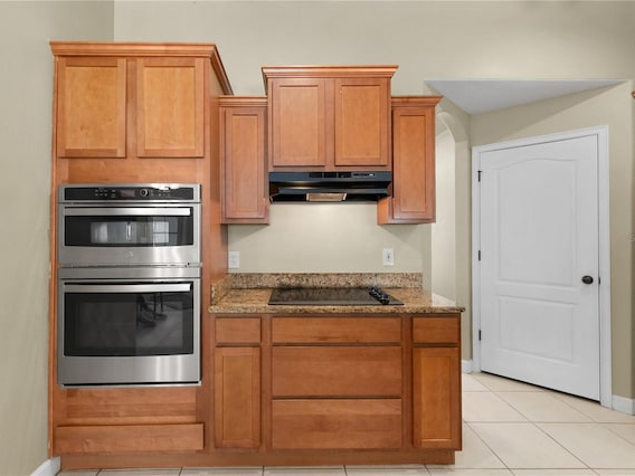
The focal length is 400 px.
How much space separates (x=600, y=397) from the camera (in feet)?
10.4

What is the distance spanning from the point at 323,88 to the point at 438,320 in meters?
1.55

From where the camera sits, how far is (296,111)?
8.18 ft

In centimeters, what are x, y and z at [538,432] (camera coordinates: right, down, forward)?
(149, 131, 271)

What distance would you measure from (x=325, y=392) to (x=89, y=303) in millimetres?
1364

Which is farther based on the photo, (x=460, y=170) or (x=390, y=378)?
(x=460, y=170)

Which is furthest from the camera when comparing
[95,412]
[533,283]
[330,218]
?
[533,283]

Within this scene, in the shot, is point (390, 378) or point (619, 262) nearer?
point (390, 378)

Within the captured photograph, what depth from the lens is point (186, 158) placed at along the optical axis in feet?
7.32

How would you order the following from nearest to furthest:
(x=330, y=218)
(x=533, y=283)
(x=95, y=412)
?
(x=95, y=412), (x=330, y=218), (x=533, y=283)

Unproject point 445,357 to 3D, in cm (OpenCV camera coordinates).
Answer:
(71, 66, 222)

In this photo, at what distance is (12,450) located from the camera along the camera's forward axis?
1.87 meters

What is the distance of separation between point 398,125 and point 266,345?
161cm

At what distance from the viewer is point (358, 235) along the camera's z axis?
9.77ft

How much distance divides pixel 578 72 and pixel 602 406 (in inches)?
102

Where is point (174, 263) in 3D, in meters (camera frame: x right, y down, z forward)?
(-0.78, 0.14, 2.16)

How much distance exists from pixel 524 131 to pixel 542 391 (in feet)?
7.42

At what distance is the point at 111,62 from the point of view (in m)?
2.17

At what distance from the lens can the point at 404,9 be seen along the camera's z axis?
301cm

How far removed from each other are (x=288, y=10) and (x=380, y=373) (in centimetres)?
263

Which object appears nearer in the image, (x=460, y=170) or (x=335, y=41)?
(x=335, y=41)

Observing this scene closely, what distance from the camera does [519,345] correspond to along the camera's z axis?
11.9 feet

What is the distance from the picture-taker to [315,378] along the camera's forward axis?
2.21 m
